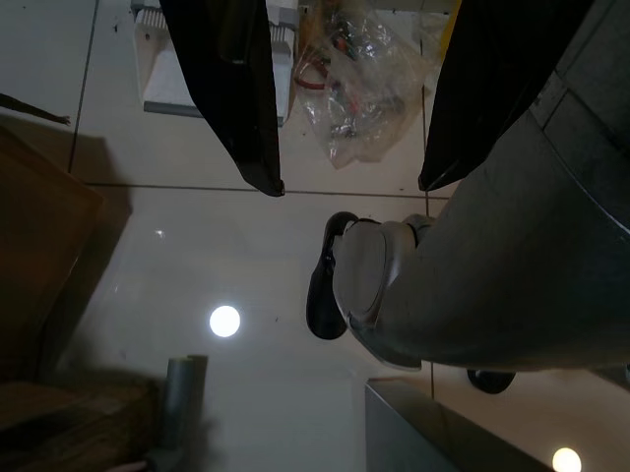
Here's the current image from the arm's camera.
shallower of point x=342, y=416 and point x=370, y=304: Point x=370, y=304
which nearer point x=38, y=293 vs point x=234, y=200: Point x=38, y=293
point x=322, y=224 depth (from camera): 0.604 m
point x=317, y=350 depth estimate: 0.583 m
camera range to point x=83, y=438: 0.354 m
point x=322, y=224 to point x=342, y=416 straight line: 0.285 m
